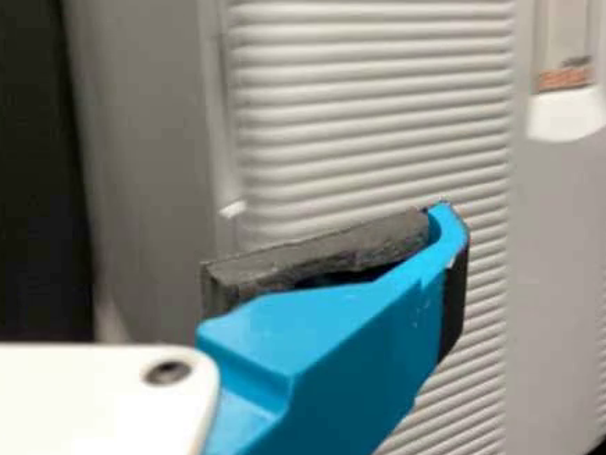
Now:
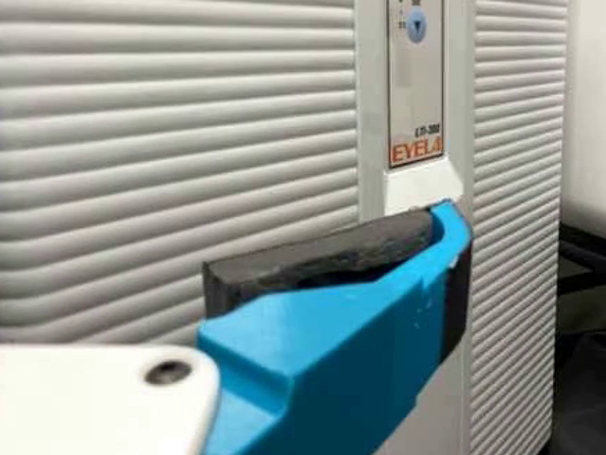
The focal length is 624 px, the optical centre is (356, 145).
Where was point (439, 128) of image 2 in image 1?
[586, 61]
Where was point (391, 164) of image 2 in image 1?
[539, 90]
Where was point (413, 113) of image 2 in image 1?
[561, 47]
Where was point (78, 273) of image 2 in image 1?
[301, 139]
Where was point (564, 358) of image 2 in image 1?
out of view
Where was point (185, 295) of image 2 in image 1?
[369, 168]
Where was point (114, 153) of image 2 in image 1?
[326, 57]
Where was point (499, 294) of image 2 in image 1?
out of view
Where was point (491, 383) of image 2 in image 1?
out of view
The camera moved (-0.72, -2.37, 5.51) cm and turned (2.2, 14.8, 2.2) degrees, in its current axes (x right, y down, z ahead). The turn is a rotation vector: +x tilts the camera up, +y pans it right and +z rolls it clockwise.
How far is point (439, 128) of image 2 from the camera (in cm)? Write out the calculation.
Same point in image 1: (586, 61)
Lens distortion: small
Corrected for the turn = (586, 61) rotated by (-2.2, -14.8, -2.2) degrees = (412, 84)
Disparity in y = 84 − 128 = -44 px
Pixels from centre = 84 − 145 = -61 px
Depth = (focal length × move down − pixels from centre × move ahead) / disparity = (624 × (-2.37) − (-61) × 5.51) / (-44) = (-1478.88 − (-336.11)) / (-44) = -1142.77 / (-44) = 26.0 cm
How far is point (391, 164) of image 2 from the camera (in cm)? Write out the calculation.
Same point in image 1: (539, 90)
Lens distortion: small
Corrected for the turn = (539, 90) rotated by (-2.2, -14.8, -2.2) degrees = (371, 112)
Disparity in y = 112 − 164 = -52 px
Pixels from centre = 112 − 145 = -33 px
Depth = (focal length × move down − pixels from centre × move ahead) / disparity = (624 × (-2.37) − (-33) × 5.51) / (-52) = (-1478.88 − (-181.83)) / (-52) = -1297.05 / (-52) = 24.9 cm
